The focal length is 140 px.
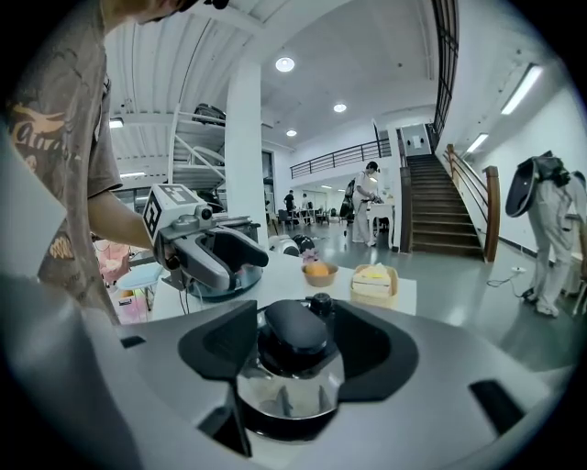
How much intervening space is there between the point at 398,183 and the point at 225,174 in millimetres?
2326

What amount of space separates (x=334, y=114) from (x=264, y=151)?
3.97 metres

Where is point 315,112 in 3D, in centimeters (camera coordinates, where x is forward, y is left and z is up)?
(509.7, -99.0, 543.9)

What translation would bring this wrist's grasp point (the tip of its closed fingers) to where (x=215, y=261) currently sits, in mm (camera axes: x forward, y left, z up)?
(33, 78, 21)

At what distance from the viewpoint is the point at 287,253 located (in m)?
1.31

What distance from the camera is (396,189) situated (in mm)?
1802

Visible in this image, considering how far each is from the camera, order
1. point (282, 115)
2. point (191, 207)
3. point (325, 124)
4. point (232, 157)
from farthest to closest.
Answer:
point (325, 124) > point (282, 115) > point (232, 157) > point (191, 207)

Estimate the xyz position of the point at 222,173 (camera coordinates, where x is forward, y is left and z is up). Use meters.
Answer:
(1.132, 0.649, 0.532)

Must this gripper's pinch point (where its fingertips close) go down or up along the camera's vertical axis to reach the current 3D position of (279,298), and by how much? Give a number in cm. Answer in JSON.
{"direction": "down", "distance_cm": 13.0}

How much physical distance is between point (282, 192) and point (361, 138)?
481.5cm

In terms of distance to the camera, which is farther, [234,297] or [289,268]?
[289,268]

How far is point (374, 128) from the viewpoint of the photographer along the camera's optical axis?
4906mm

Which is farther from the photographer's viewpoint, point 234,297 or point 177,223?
point 234,297

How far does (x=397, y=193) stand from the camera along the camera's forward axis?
70.50 inches

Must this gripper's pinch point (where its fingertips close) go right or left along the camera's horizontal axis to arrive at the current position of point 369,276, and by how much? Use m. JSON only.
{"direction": "right", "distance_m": 0.186}

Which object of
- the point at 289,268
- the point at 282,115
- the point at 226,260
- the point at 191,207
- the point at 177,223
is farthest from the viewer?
the point at 282,115

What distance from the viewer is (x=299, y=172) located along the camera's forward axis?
7561 millimetres

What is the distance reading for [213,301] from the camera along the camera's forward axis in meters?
0.33

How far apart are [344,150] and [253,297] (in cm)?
719.2

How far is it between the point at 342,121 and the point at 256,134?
6990 millimetres

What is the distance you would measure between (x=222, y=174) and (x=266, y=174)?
20.841 feet

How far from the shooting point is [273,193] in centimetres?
714.3

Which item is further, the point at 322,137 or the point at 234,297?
the point at 322,137

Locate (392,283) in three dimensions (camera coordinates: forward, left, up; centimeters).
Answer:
(30.4, -25.8, -13.4)

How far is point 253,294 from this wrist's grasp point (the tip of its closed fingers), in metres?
0.32

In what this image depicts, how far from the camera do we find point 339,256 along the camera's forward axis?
209.7 centimetres

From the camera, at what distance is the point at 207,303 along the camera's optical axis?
321 millimetres
